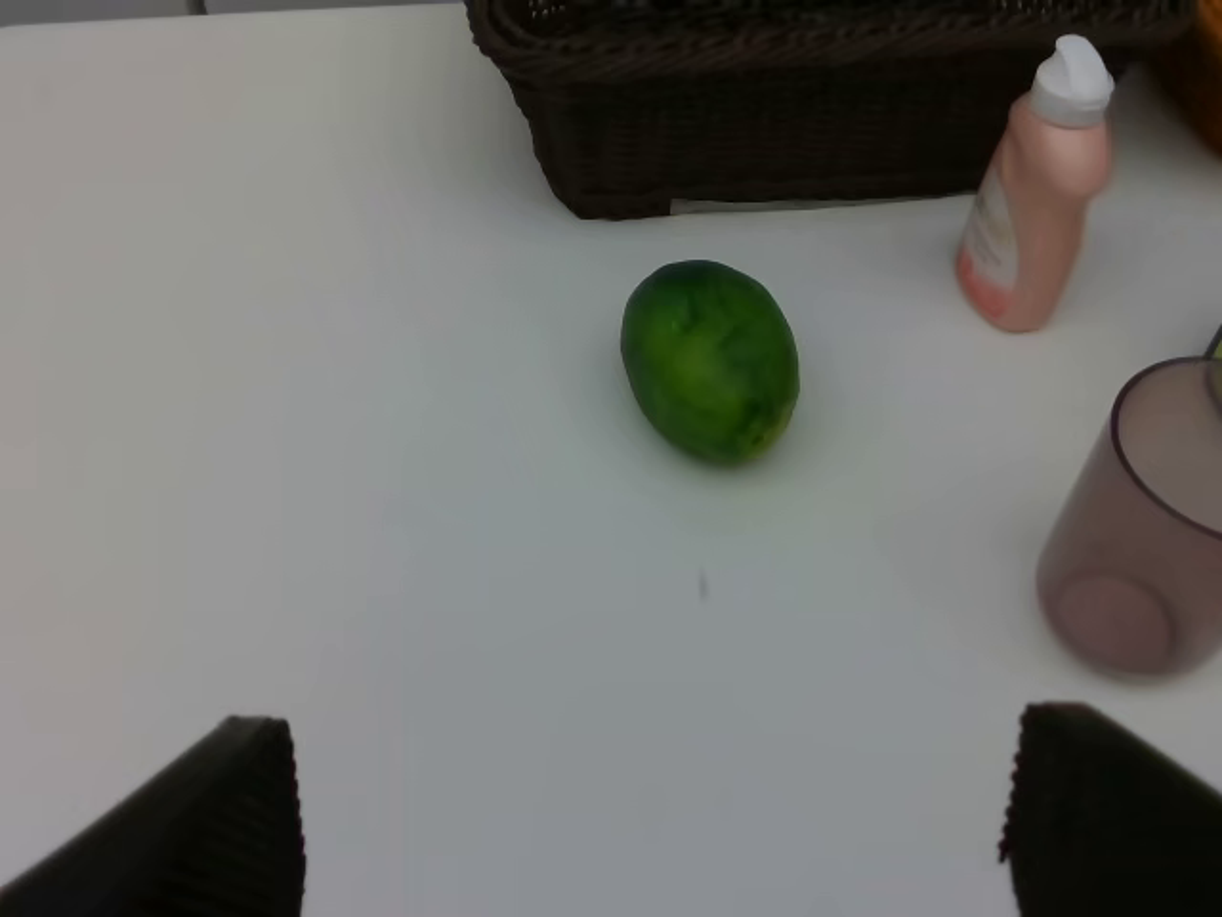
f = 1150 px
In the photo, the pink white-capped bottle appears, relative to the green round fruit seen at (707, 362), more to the right.
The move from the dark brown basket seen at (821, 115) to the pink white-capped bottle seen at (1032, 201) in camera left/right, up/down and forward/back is 7.2cm right, 4.6cm down and 4.4cm back.
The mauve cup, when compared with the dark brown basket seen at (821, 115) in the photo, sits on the right.
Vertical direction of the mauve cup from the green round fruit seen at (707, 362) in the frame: down
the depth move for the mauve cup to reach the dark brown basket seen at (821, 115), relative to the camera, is farther
